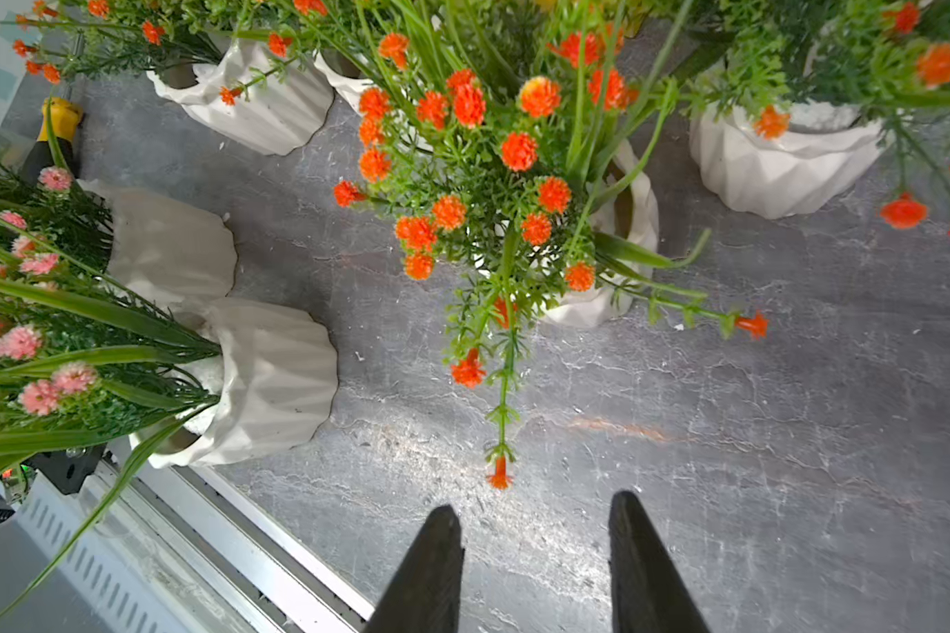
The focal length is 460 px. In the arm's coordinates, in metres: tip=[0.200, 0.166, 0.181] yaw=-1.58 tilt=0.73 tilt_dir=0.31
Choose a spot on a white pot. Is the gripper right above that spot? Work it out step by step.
White pot: pixel (772, 178)
Where the gripper would land: (611, 449)
Error right in the picture ≈ 0.080 m
Error up in the picture ≈ 0.115 m
Picture right, in the arm's axes = (cos(yaw), sin(yaw)) = (cos(-1.58), sin(-1.58)) = (-0.009, -1.000)
Picture up, in the arm's axes = (-sin(yaw), cos(yaw)) = (1.000, -0.009)
Move = error right · picture right + error up · picture up = 0.080 · (-0.009, -1.000) + 0.115 · (1.000, -0.009) = (0.114, -0.081) m
Goal = tip + move = (0.200, 0.166) + (0.114, -0.081) = (0.314, 0.085) m
Length of the move = √(0.114² + (-0.081)²) = 0.140 m
Lined up (within 0.02 m)? 0.140 ≥ 0.02, so no
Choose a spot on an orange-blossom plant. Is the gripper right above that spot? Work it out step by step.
Orange-blossom plant: pixel (818, 20)
Where the gripper would land: (611, 449)
Error right in the picture ≈ 0.078 m
Error up in the picture ≈ 0.127 m
Picture right, in the arm's axes = (cos(yaw), sin(yaw)) = (cos(-1.58), sin(-1.58)) = (-0.009, -1.000)
Picture up, in the arm's axes = (-sin(yaw), cos(yaw)) = (1.000, -0.009)
Move = error right · picture right + error up · picture up = 0.078 · (-0.009, -1.000) + 0.127 · (1.000, -0.009) = (0.126, -0.079) m
Goal = tip + move = (0.200, 0.166) + (0.126, -0.079) = (0.326, 0.087) m
Length of the move = √(0.126² + (-0.079)²) = 0.149 m
Lined up (within 0.02 m)? 0.149 ≥ 0.02, so no
